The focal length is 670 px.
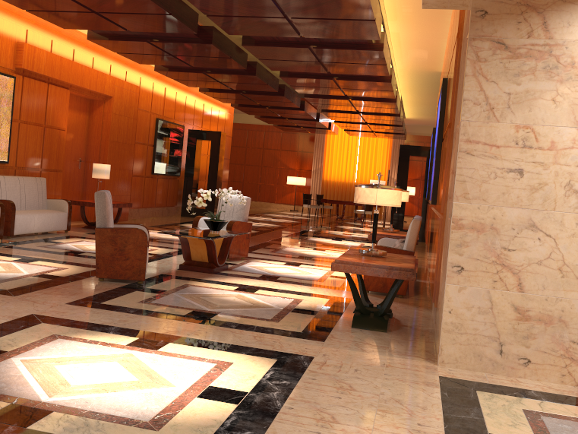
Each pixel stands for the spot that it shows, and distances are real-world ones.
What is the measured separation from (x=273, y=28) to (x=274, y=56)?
6.67 ft

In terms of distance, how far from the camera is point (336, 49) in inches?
395

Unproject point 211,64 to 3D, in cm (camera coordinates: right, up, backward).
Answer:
(-143, 281, -1224)

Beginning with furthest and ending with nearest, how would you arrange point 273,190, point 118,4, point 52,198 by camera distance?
point 273,190 > point 52,198 > point 118,4

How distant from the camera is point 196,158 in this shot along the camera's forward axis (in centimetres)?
1906

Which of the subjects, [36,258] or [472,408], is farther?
[36,258]

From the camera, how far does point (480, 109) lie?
194 inches

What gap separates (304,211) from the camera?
30.2 meters

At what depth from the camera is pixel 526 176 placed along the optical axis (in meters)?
4.87

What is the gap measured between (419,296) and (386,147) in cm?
2151

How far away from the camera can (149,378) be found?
4.01 metres

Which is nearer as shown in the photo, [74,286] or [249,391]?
[249,391]

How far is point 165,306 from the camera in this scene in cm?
617

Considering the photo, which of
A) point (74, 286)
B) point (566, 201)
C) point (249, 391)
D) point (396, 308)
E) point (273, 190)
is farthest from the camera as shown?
point (273, 190)

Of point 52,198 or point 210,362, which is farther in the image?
point 52,198

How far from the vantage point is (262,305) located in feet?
21.9

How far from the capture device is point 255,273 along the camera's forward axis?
895 centimetres

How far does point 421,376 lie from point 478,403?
21.4 inches

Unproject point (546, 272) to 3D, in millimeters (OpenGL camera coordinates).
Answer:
(1807, -387, -4872)

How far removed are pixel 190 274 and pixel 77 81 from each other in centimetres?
614

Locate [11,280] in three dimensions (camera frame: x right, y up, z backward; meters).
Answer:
(-2.80, -0.64, -6.67)

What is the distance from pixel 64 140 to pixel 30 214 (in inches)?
104

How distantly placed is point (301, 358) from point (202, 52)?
752cm
